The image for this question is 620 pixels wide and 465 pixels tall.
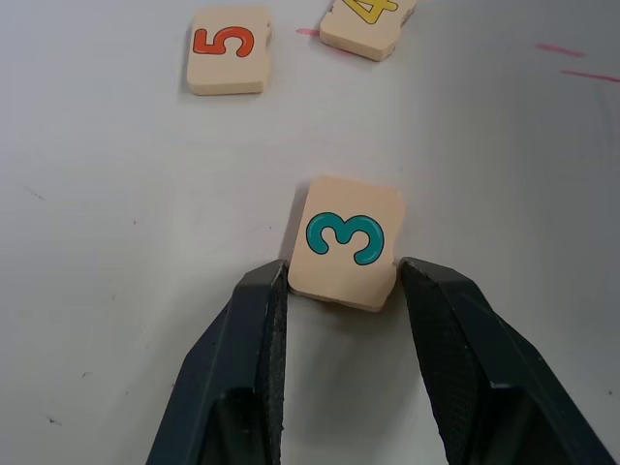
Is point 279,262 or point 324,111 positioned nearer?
point 279,262

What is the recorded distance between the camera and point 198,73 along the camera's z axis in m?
0.126

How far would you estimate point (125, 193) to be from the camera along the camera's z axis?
112 mm

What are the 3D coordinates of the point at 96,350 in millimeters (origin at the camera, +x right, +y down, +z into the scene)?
(-54, 30, 96)

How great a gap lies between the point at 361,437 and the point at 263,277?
0.045 metres

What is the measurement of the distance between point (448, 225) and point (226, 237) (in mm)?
64

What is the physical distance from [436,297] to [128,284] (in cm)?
7.9

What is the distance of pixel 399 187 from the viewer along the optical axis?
115mm

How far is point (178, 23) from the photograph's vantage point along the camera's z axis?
13.7 cm

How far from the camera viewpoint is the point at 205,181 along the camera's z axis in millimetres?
114

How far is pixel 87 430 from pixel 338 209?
3.20 inches

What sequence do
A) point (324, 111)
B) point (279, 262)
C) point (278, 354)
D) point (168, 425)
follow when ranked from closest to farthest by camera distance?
point (168, 425), point (278, 354), point (279, 262), point (324, 111)

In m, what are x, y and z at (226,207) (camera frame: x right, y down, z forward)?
(-0.025, -0.007, 0.111)

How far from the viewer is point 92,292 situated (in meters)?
0.101

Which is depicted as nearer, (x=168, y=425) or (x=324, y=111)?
(x=168, y=425)

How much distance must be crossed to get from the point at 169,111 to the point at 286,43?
48 mm

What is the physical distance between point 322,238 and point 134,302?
5.3cm

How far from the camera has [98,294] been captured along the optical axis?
101 mm

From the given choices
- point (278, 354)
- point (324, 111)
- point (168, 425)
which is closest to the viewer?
point (168, 425)

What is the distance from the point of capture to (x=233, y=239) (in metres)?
0.107

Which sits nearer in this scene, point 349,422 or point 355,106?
point 349,422

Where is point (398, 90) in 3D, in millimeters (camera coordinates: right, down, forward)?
(30, -48, 129)

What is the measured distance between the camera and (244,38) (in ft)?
0.431
